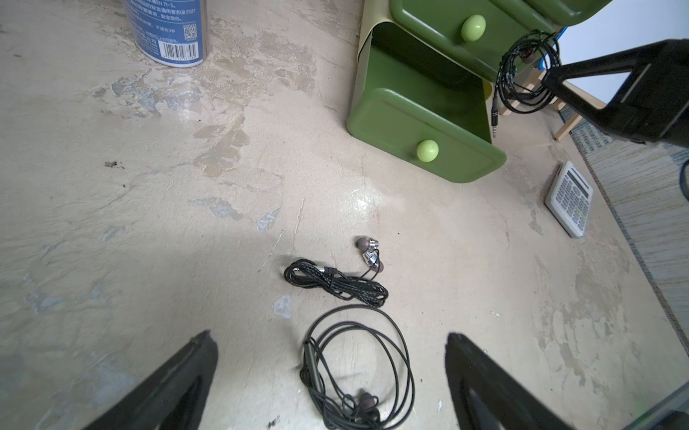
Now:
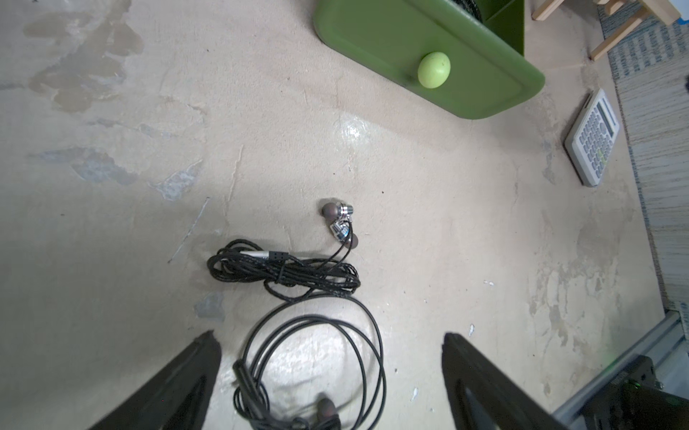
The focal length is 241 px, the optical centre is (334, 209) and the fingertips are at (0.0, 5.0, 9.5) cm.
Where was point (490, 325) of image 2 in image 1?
[503, 353]
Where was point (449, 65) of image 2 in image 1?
[437, 147]
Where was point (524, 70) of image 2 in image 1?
[490, 150]
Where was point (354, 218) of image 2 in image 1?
[379, 249]
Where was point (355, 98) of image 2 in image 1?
[374, 169]
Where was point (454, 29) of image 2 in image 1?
[437, 126]
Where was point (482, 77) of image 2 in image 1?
[462, 154]
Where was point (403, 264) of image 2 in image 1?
[419, 289]
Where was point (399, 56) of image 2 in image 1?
[403, 143]
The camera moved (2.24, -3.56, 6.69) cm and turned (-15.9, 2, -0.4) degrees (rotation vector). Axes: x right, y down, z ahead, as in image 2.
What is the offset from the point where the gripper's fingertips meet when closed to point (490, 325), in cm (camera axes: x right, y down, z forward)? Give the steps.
Match in image 1: (503, 353)
Lens distortion: small
Corrected for the turn = (503, 353) rotated by (15.9, -2, 0.4) degrees = (472, 272)
Shift in y = 272 - 325 = -53 px
Pixels from centre = 272 - 209 = 63 px
Depth = (focal length * move down - pixels from centre * move ahead) / shift = (241 * (-3.56) - 63 * 6.69) / (-53) = (-857.96 - 421.47) / (-53) = -1279.43 / (-53) = 24.1 cm
Right of the camera ~ 15.7 cm
Down from the camera ~ 11.0 cm
From the fingertips = (right, down, depth) - fingertips = (15.7, 11.0, 24.1) - (0.0, 5.0, 9.5) = (15.7, 6.0, 14.6) cm
Between the fingers? no
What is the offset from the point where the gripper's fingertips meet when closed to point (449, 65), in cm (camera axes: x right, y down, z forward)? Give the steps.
Match in image 1: (437, 147)
Lens distortion: small
Corrected for the turn = (437, 147) rotated by (15.9, -2, 0.4) degrees = (440, 71)
Shift in x = 440 - 449 = -9 px, too small to triangulate
Depth ~ 18.5 cm
Right of the camera ~ 8.9 cm
Down from the camera ~ -10.4 cm
From the fingertips = (right, down, depth) - fingertips = (8.9, -10.4, 18.5) - (0.0, 5.0, 9.5) = (8.9, -15.4, 9.0) cm
Between the fingers? no
